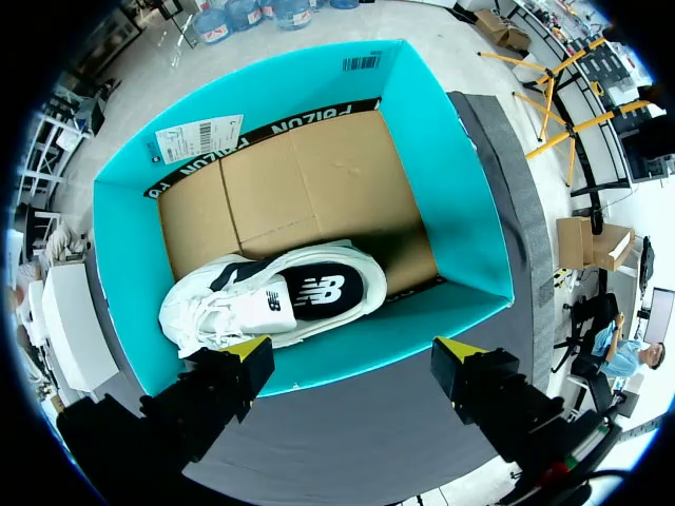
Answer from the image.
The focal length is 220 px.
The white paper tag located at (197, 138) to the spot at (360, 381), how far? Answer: about 16.2 inches
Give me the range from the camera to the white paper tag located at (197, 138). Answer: about 7.5 inches
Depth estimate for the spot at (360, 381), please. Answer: about 12.2 inches
